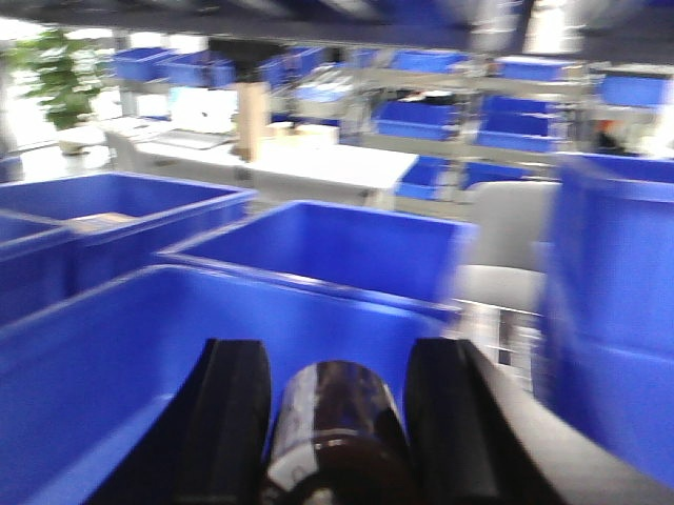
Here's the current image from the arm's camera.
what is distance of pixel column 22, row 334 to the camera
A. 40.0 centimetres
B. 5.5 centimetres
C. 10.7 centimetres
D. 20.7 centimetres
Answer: A.
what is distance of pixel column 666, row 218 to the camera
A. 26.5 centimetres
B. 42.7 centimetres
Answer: B.
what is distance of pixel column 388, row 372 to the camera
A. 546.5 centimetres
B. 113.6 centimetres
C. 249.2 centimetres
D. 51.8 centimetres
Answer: D.
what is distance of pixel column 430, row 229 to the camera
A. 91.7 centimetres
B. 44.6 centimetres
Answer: A.
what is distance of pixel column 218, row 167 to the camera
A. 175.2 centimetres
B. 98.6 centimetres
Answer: A.
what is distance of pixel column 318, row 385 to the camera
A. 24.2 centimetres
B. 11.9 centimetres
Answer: B.
